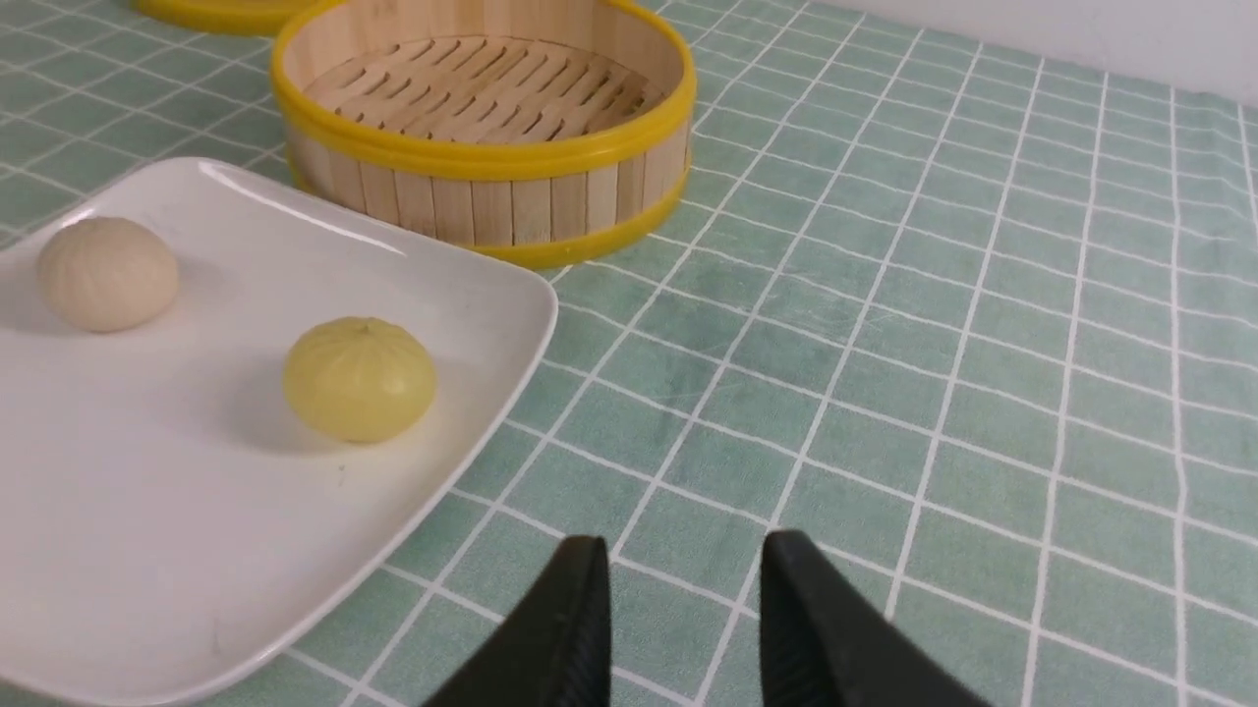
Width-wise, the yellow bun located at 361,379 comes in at 2.2 inches.
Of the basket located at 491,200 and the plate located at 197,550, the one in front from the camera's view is the plate.
